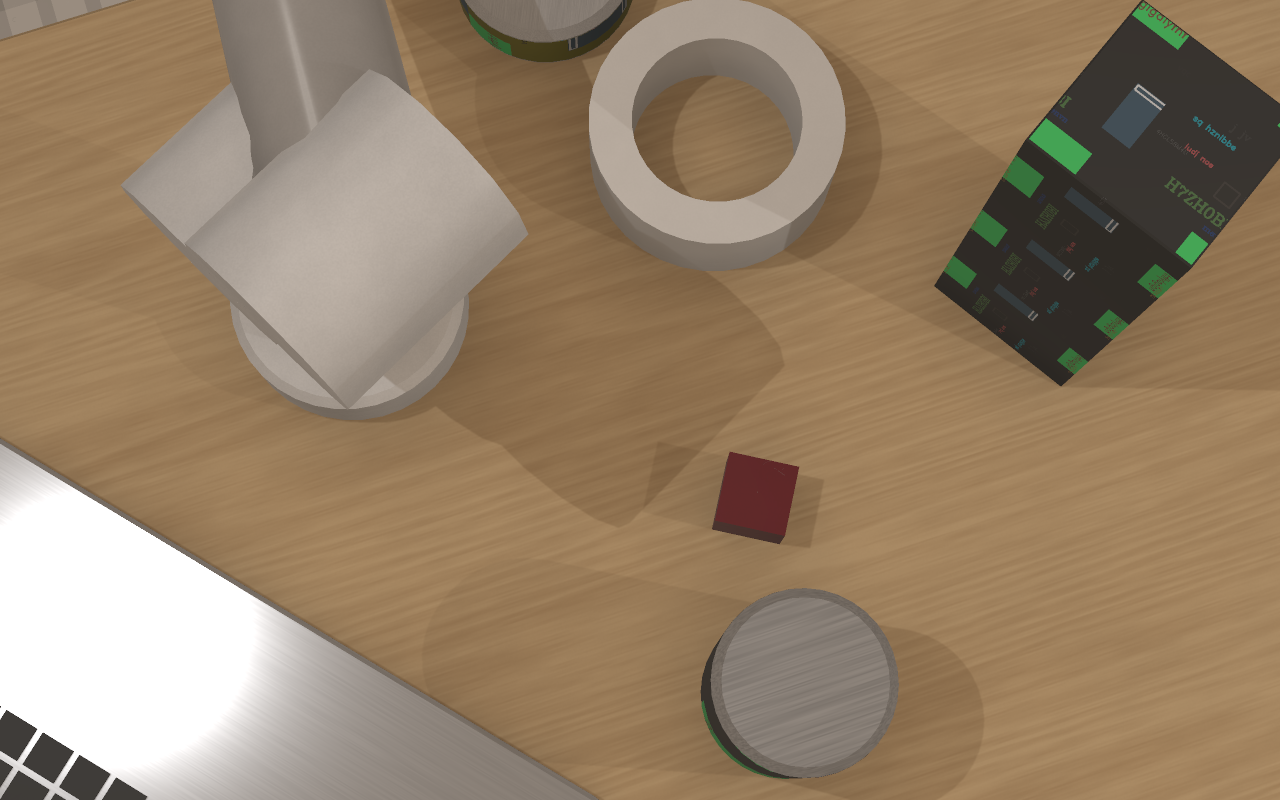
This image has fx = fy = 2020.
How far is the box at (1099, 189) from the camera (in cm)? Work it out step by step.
Physical size ≈ 7.3 cm
Edge pixels: (1031, 134), (1193, 264)
Apparent size = √((1193 − 1031)² + (264 − 134)²) = 208 px
Depth = focal length × physical size ÷ apparent size = 2020 × 7.3 ÷ 208 = 70.9 cm
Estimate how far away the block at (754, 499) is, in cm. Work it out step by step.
Physical size ≈ 3.5 cm
Edge pixels: (747, 536), (764, 459)
Apparent size = √((764 − 747)² + (536 − 459)²) = 79 px
Depth = focal length × physical size ÷ apparent size = 2020 × 3.5 ÷ 79 = 89.5 cm
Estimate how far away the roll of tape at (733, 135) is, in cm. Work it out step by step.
Physical size ≈ 11.3 cm
Edge pixels: (589, 135), (844, 135)
Apparent size = 844 − 589 = 255 px
Depth = focal length × physical size ÷ apparent size = 2020 × 11.3 ÷ 255 = 89.5 cm
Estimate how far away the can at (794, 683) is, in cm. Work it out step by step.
Physical size ≈ 7.8 cm
Edge pixels: (701, 683), (898, 683)
Apparent size = 898 − 701 = 197 px
Depth = focal length × physical size ÷ apparent size = 2020 × 7.8 ÷ 197 = 80.0 cm
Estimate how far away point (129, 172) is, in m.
0.94
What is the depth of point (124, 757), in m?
0.88
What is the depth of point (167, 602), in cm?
89.1
